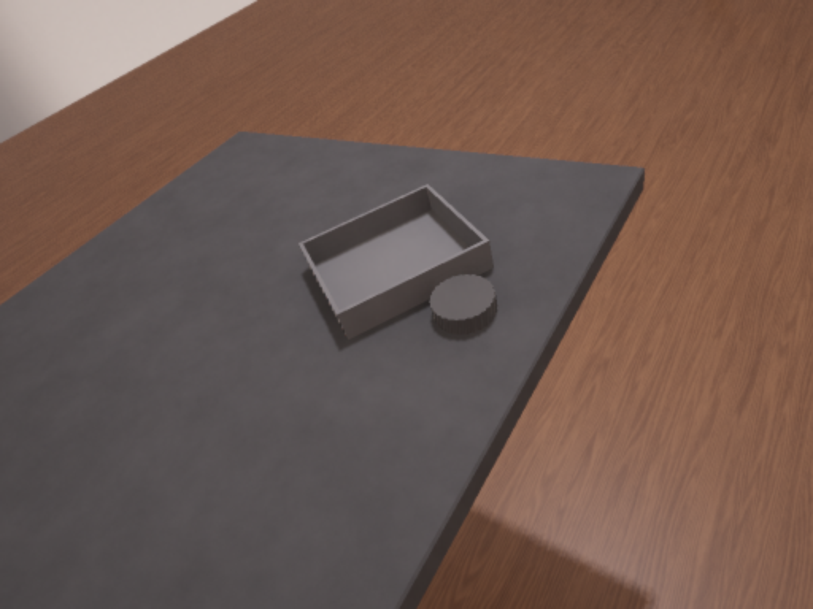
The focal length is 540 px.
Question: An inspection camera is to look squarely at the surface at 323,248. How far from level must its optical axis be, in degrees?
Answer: Approximately 1°.

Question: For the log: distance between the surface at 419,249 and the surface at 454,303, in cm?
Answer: Approximately 11.2 cm.

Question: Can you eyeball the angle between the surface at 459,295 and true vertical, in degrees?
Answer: Approximately 90°.

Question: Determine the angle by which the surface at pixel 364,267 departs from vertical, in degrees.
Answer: Approximately 90°.

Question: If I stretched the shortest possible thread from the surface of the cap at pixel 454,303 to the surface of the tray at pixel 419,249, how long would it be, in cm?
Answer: Approximately 0.5 cm.

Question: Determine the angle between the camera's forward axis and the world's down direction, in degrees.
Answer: Approximately 48°.

